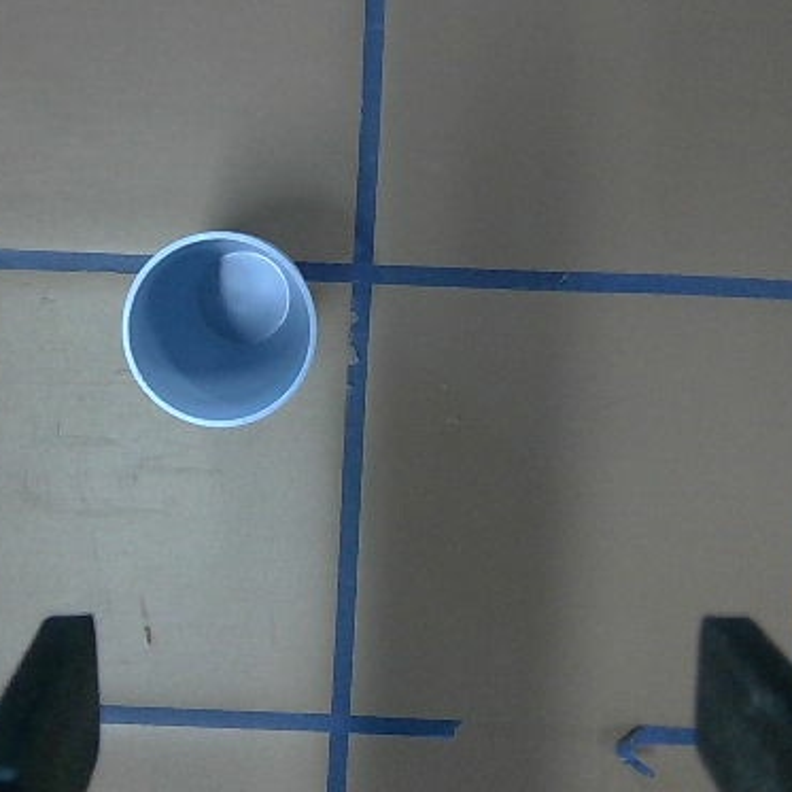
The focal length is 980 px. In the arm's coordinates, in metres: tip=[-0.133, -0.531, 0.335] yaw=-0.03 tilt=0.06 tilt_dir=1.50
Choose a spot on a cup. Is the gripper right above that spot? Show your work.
Cup: at (219, 315)
Spot straight below the gripper: (342, 363)
Error right in the image ≈ -0.061 m
Error up in the image ≈ 0.025 m
Image right, in the arm's axes = (cos(yaw), sin(yaw)) = (cos(-0.03), sin(-0.03)) = (1.000, -0.030)
Image up, in the arm's axes = (-sin(yaw), cos(yaw)) = (0.030, 1.000)
Move = error right × image right + error up × image up = -0.061 × (1.000, -0.030) + 0.025 × (0.030, 1.000) = (-0.060, 0.027) m
New position = tip + move = (-0.133, -0.531) + (-0.060, 0.027) = (-0.193, -0.504) m
Distance to move = √((-0.060)² + 0.027²) = 0.066 m
Lined up (within 0.02 m)? 0.066 ≥ 0.02, so no
